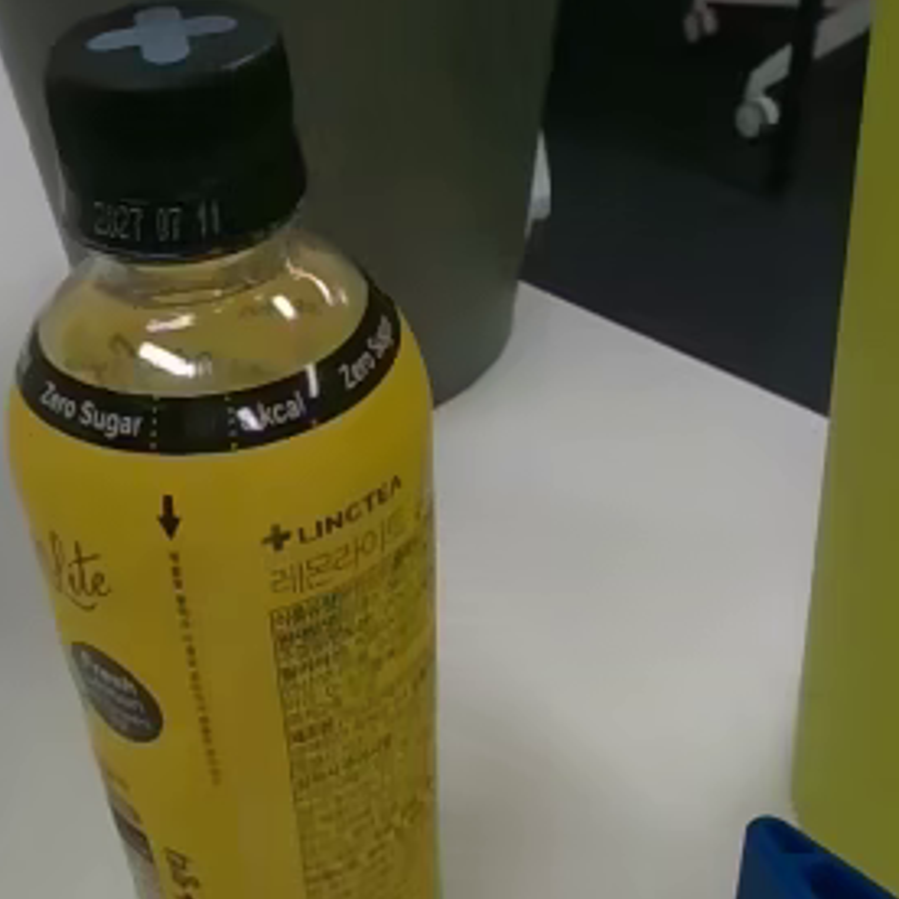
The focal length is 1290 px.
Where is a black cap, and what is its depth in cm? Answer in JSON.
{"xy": [177, 131], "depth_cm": 14.9}
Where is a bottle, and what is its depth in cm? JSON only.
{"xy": [223, 470], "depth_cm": 16.5}
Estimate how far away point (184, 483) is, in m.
0.165
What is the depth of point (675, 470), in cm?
40.3
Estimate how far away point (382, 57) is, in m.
0.338
